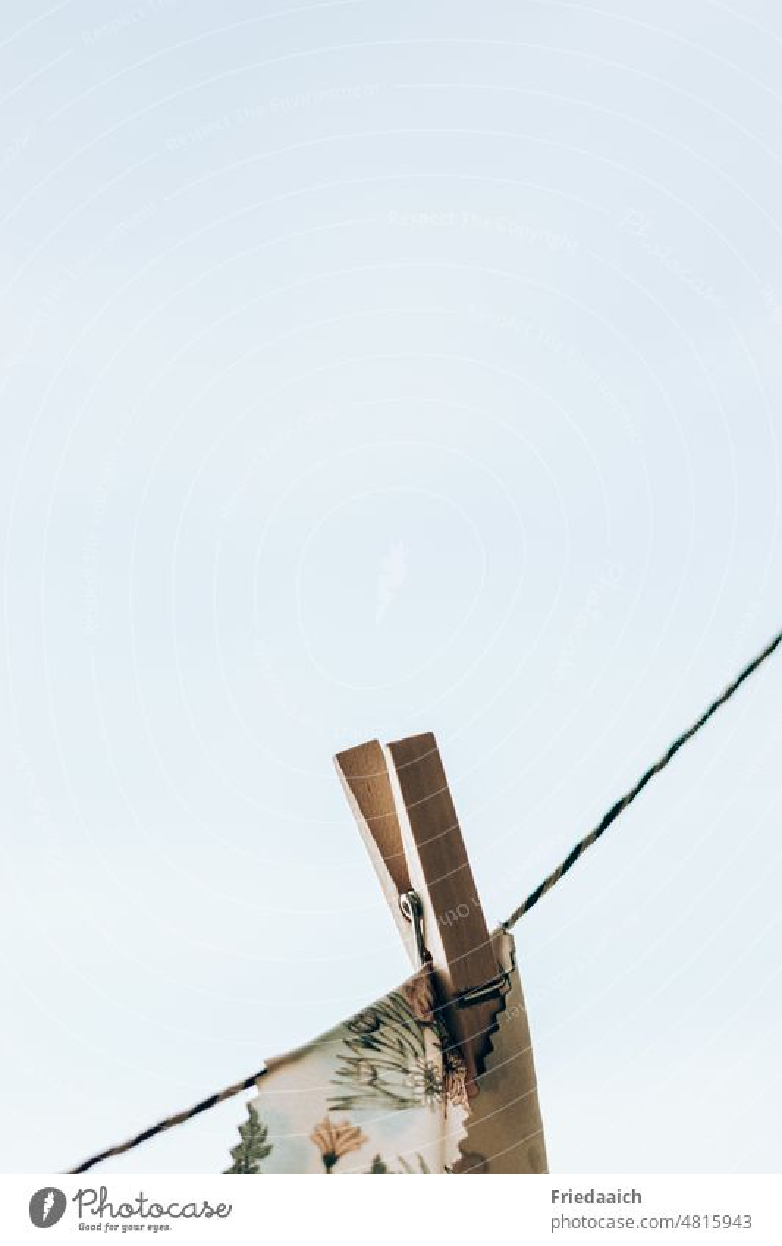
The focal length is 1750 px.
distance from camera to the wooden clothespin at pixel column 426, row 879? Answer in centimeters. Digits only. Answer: 33.9
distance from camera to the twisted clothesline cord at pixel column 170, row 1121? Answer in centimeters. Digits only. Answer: 31.9
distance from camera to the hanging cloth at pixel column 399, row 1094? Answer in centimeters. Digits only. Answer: 34.2
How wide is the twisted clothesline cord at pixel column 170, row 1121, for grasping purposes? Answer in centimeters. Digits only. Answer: 0.2
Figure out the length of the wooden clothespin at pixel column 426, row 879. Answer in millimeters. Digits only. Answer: 66
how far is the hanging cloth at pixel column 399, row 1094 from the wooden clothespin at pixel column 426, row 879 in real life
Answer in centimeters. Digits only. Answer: 4.3
